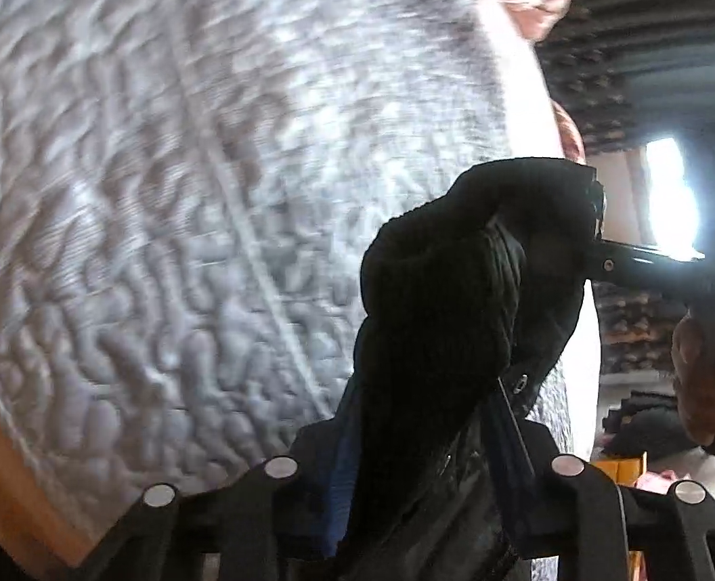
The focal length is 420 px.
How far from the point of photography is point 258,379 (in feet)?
0.71

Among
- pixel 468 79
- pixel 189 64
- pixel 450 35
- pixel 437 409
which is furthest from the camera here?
pixel 468 79

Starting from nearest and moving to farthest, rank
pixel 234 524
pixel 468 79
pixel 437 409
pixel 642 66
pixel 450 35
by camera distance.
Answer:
pixel 234 524, pixel 437 409, pixel 450 35, pixel 468 79, pixel 642 66

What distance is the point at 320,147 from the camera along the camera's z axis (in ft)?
0.87

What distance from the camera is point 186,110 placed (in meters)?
0.19

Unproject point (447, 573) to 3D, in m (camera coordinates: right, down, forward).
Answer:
(0.063, 0.231, 0.275)

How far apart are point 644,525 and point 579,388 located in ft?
4.09

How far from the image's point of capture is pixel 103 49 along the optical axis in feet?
0.49

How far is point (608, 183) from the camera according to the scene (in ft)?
9.23

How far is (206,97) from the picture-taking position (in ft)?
0.66

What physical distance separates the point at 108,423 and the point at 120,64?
0.541 feet

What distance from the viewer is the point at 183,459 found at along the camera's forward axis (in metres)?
0.17

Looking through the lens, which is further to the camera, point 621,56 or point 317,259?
point 621,56

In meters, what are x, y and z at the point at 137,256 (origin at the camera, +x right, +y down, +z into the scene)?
(-0.100, -0.014, 0.169)

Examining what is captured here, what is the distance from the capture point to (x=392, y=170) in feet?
1.10

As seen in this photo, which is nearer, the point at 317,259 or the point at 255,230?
the point at 255,230

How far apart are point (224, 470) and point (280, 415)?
4.9 centimetres

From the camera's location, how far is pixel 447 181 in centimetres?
42.7

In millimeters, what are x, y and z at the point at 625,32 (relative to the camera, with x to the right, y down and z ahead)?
(1882, -1921, 2132)

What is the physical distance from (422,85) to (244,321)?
1.071 ft

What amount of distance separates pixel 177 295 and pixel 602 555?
188mm

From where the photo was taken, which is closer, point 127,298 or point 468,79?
point 127,298

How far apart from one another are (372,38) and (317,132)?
0.464ft
